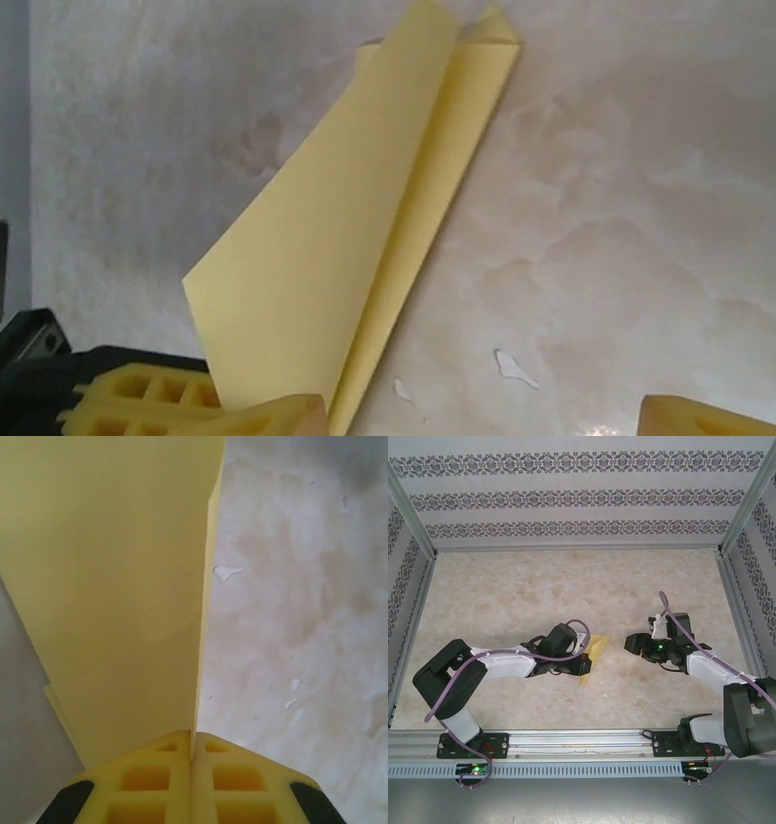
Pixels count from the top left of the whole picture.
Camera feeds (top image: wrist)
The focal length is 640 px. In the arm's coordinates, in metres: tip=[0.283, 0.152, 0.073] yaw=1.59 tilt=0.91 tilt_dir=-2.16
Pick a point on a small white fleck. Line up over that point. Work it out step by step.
Small white fleck: pixel (513, 368)
Going straight down, the gripper lands at: (693, 355)
Gap right in the image ≈ -0.053 m
Gap up in the image ≈ -0.013 m
Image right, in the arm's axes = (cos(yaw), sin(yaw)) = (cos(1.59), sin(1.59)) = (-0.019, 1.000)
Image up, in the arm's axes = (-sin(yaw), cos(yaw)) = (-1.000, -0.019)
Move = gap right × image right + gap up × image up = -0.053 × (-0.019, 1.000) + (-0.013) × (-1.000, -0.019) = (0.014, -0.053) m
New position = tip + move = (0.283, 0.152) + (0.014, -0.053) = (0.297, 0.099) m
Length of the move = √(0.014² + (-0.053)²) = 0.055 m
Lined up before moving (within 0.02 m)? 0.055 ≥ 0.02, so no
